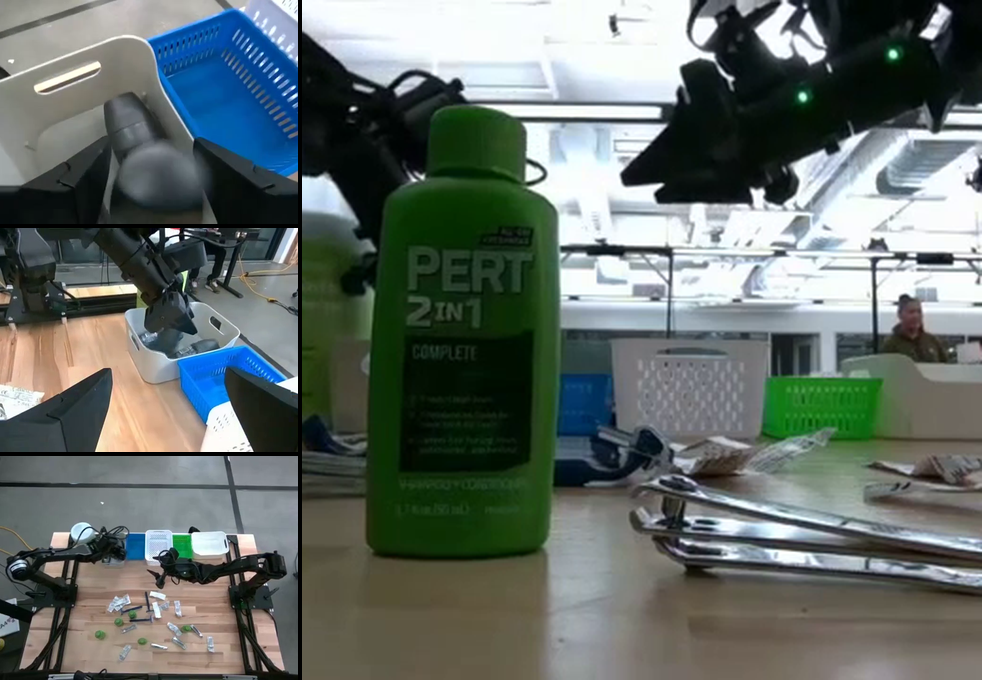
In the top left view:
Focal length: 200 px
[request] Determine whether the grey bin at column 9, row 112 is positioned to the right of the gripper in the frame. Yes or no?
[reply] no
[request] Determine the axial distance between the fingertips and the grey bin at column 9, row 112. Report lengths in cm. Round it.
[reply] 5
